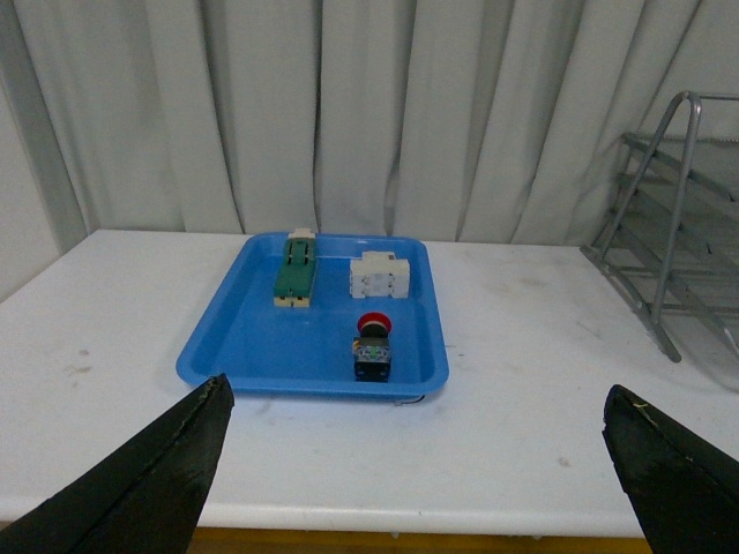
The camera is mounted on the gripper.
For the fingertips to be even with the blue tray at pixel 273,351, the arm must advance 33 cm.
The arm's lateral step to align the jaws with the blue tray at pixel 273,351 is 11 cm to the left.
